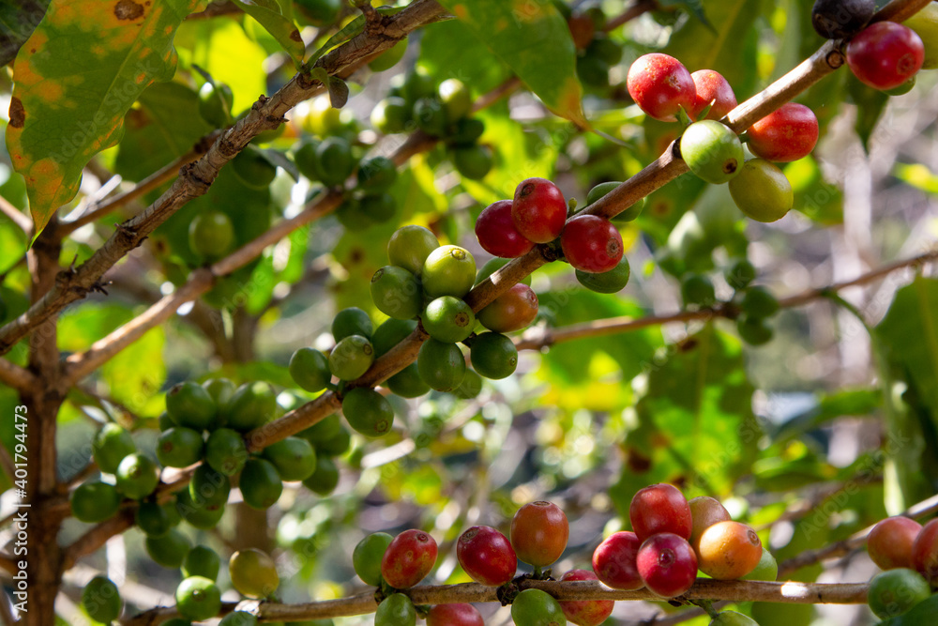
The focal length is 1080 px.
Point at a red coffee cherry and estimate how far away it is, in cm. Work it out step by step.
Pixel: (885, 54)
Edge pixels: (847, 62), (924, 48)
Apparent size = √((924 − 847)² + (62 − 48)²) = 78 px
Real size ≈ 1.4 cm
Distance from the camera = focal length × real size ÷ apparent size = 1080 × 1.4 ÷ 78 = 19.4 cm
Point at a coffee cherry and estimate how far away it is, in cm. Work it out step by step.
Pixel: (784, 133)
Edge pixels: (749, 147), (817, 121)
Apparent size = √((817 − 749)² + (147 − 121)²) = 73 px
Real size ≈ 1.3 cm
Distance from the camera = focal length × real size ÷ apparent size = 1080 × 1.3 ÷ 73 = 19.2 cm
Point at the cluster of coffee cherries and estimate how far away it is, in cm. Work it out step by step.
Pixel: (718, 139)
Edge pixels: (632, 64), (794, 195)
Apparent size = √((794 − 632)² + (195 − 64)²) = 208 px
Real size ≈ 3.9 cm
Distance from the camera = focal length × real size ÷ apparent size = 1080 × 3.9 ÷ 208 = 20.2 cm
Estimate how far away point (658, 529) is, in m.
0.204
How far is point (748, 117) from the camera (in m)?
0.200
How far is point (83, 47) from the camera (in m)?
0.222
